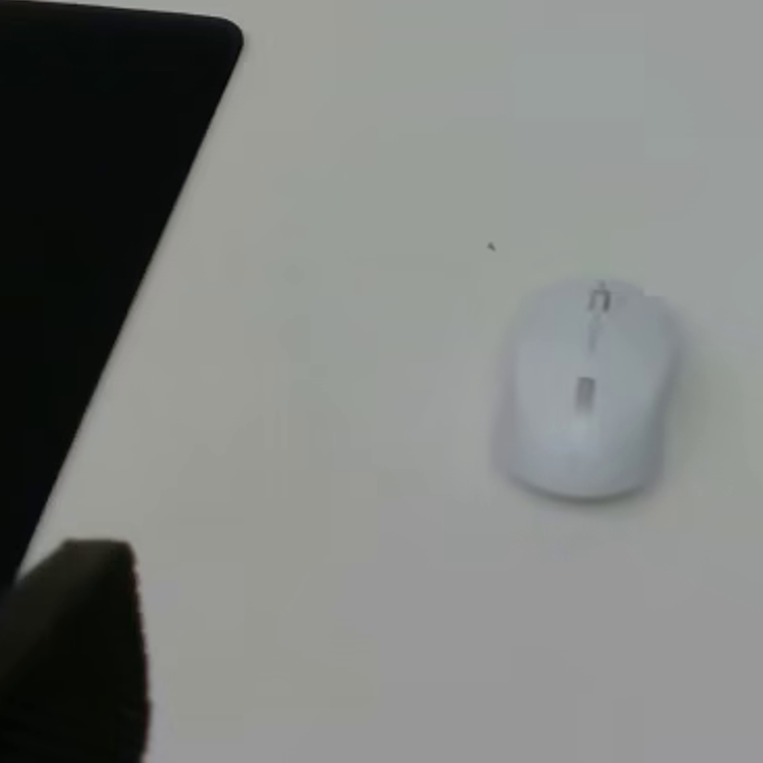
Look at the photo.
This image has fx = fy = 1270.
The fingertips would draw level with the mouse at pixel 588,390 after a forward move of 26 cm.
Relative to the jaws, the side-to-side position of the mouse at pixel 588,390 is 3 cm to the right.
